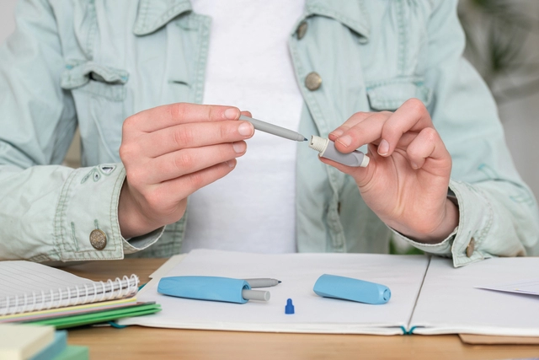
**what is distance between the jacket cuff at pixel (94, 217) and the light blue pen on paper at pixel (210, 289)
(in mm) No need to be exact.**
~169 mm.

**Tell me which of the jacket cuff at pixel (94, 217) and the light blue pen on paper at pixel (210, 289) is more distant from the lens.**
The jacket cuff.

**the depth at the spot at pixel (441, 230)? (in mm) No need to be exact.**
~823 mm.

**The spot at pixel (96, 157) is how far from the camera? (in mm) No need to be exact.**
~1025 mm.

